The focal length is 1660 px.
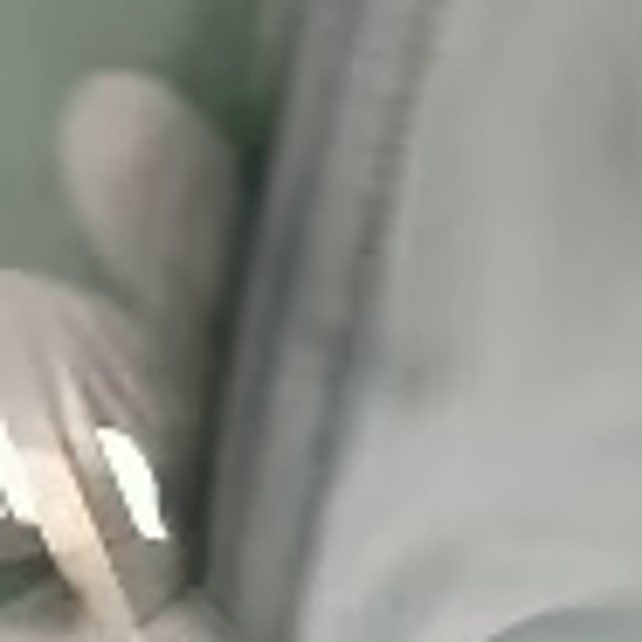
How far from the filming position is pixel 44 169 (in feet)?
0.48

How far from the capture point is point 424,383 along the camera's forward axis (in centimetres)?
18.3

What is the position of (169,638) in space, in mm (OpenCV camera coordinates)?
(-17, 36, 187)

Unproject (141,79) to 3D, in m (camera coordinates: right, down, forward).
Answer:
(-0.015, -0.020, 0.145)

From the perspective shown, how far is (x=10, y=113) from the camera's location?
0.14 m

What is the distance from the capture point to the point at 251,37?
0.484 ft

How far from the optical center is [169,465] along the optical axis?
17.1 centimetres

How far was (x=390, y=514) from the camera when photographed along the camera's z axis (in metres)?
0.19

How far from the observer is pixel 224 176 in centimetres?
15.4

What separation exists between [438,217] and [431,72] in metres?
0.02

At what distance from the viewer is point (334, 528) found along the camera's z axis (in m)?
0.19

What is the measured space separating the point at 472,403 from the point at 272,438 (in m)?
0.03

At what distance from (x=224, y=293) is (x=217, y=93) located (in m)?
0.02

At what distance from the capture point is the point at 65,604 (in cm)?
17.5

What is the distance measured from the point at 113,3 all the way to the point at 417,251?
1.78 inches

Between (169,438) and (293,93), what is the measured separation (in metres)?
0.04

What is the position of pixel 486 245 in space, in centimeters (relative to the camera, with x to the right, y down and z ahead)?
(1.8, -0.8, 17.6)
